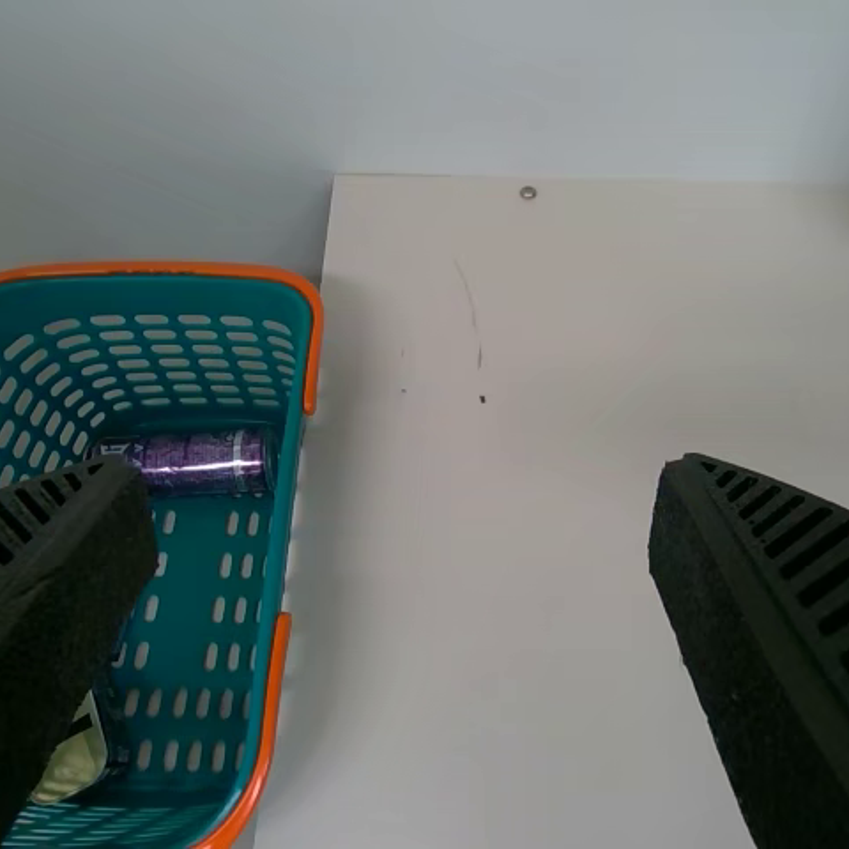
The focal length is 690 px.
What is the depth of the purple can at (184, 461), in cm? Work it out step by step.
True size ≈ 4.9 cm
Edge pixels: (184, 435), (185, 493)
Apparent size = √((185 - 184)² + (493 - 435)²) = 58 px
Distance from the camera = focal length × true size / apparent size = 690 × 4.9 / 58 = 58.3 cm
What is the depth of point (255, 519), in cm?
60.5
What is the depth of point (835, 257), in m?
0.569
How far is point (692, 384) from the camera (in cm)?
51.1
